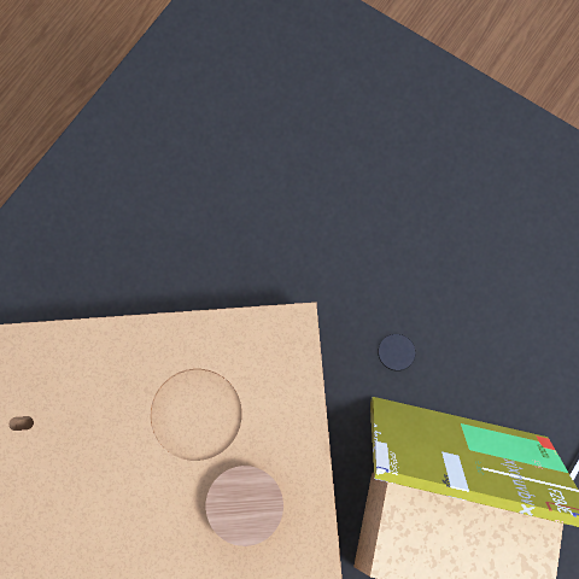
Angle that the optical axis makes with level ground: 75°
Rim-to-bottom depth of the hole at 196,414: 0.4 centimetres
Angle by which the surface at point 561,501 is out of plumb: 29°
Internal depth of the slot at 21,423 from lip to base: 1.5 centimetres
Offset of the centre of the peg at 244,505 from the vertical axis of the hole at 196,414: 6.1 centimetres
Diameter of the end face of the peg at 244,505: 4.4 centimetres
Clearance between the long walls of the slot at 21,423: 0.8 centimetres
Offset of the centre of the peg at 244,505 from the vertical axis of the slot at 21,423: 14.2 centimetres
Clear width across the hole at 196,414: 5.5 centimetres
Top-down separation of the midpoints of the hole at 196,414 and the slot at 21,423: 10.4 centimetres
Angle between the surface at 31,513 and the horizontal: 0°
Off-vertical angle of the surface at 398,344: 90°
